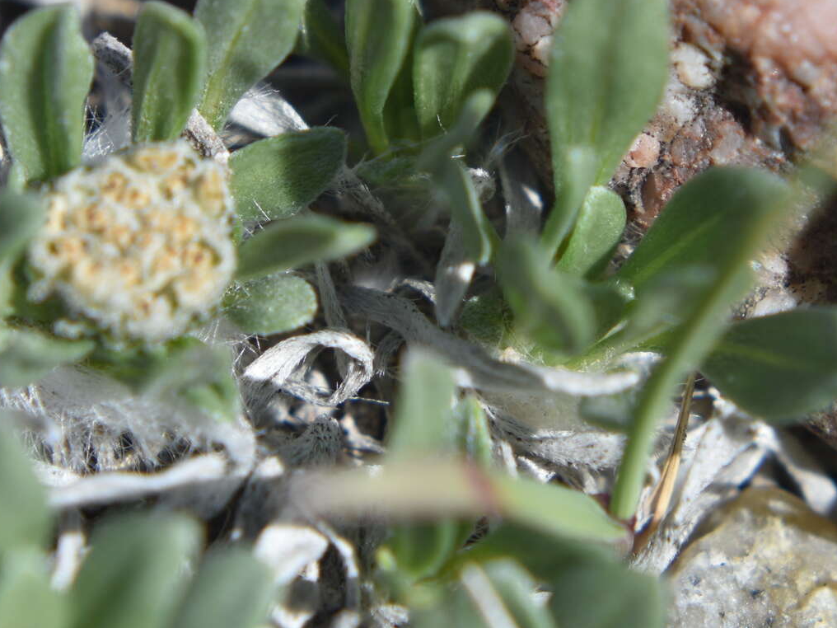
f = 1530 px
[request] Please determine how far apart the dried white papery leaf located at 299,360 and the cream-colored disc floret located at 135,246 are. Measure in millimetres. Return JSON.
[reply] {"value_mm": 12}
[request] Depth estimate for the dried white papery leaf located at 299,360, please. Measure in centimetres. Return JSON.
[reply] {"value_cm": 7.7}
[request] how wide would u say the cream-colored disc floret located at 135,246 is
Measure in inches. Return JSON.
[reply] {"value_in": 0.4}
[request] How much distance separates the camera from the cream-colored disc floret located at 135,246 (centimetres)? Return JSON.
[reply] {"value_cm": 6.9}
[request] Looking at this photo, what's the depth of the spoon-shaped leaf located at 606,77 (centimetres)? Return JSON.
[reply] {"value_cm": 6.9}
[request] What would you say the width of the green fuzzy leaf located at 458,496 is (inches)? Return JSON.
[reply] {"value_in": 0.1}
